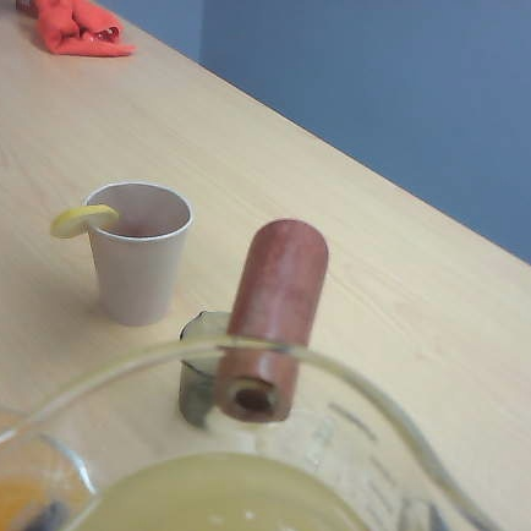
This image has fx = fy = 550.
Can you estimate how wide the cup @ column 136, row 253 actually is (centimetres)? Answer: 6.4 cm
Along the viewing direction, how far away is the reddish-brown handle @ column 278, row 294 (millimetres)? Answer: 105 mm
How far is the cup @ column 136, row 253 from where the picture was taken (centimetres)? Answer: 38.5 cm
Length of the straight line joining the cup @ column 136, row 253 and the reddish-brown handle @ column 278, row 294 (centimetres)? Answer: 30.0 cm
